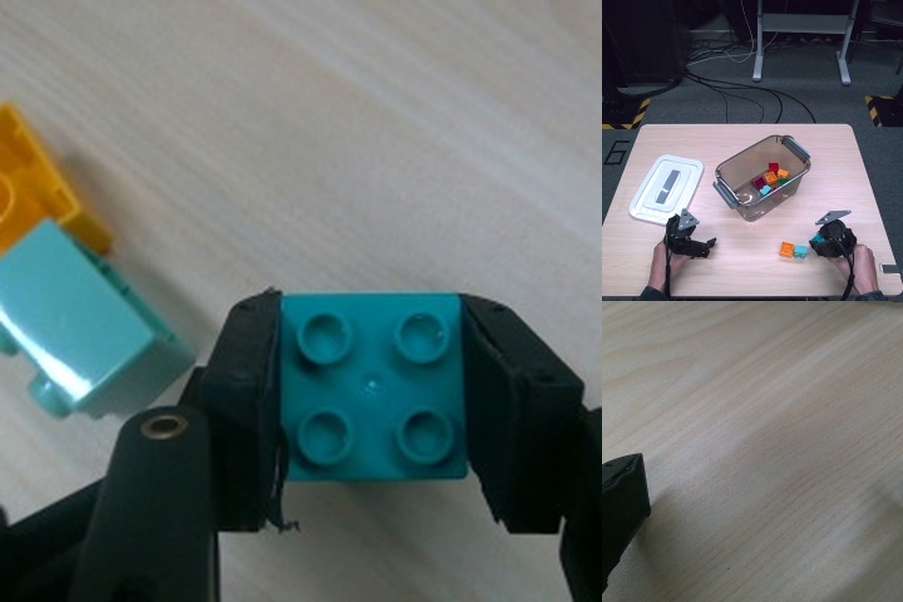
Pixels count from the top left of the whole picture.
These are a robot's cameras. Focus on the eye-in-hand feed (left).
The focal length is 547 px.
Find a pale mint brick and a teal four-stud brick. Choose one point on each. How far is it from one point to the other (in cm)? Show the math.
Pale mint brick: pixel (71, 322), depth ≈ 9.7 cm
Teal four-stud brick: pixel (372, 385), depth ≈ 9.1 cm
Difference across the image ≈ 5.4 cm
Depth difference = 9.7 - 9.1 = 0.6 cm
Straight-line distance = √(difference across the image² + depth difference²) = √(5.4² + 0.6²) = 5.4 cm
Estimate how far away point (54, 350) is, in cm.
9.6
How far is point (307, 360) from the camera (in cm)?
9.2
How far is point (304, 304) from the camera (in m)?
0.093
